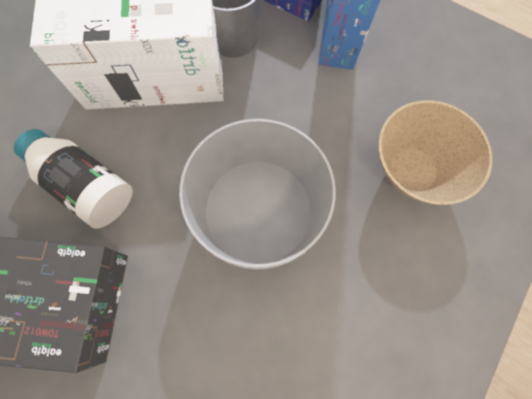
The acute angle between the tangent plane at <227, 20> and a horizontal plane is 88°.
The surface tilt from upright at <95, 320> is 0°.
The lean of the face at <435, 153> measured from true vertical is 34°.
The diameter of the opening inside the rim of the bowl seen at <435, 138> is 3.5 inches.
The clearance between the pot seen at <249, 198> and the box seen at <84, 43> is 2.5 inches.
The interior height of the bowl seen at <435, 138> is 1.7 inches.
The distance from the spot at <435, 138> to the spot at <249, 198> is 7.1 inches.
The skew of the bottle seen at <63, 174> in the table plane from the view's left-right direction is 36°.
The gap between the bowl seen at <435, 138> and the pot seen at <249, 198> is 1.9 inches.
